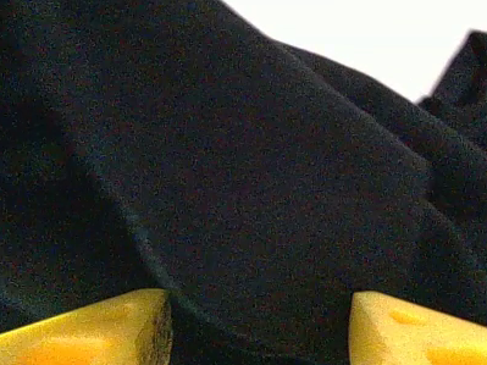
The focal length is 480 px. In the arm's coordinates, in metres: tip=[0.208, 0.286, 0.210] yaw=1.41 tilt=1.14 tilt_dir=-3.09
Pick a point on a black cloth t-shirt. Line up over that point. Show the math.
Black cloth t-shirt: pixel (233, 130)
Where the gripper would land: (260, 313)
Gap right in the image ≈ 0.006 m, ignoring height (the point only appears left of the landing spot because of the viewpoint)
Gap up in the image ≈ 0.025 m
Image right, in the arm's axes = (cos(yaw), sin(yaw)) = (cos(1.41), sin(1.41)) = (0.160, 0.987)
Image up, in the arm's axes = (-sin(yaw), cos(yaw)) = (-0.987, 0.160)
Move = gap right × image right + gap up × image up = 0.006 × (0.160, 0.987) + 0.025 × (-0.987, 0.160) = (-0.024, 0.010) m
Target = tip + move = (0.208, 0.286) + (-0.024, 0.010) = (0.184, 0.296) m
Distance to move = √((-0.024)² + 0.010²) = 0.026 m
Lined up before the move (within 0.02 m)? 0.026 ≥ 0.02, so no
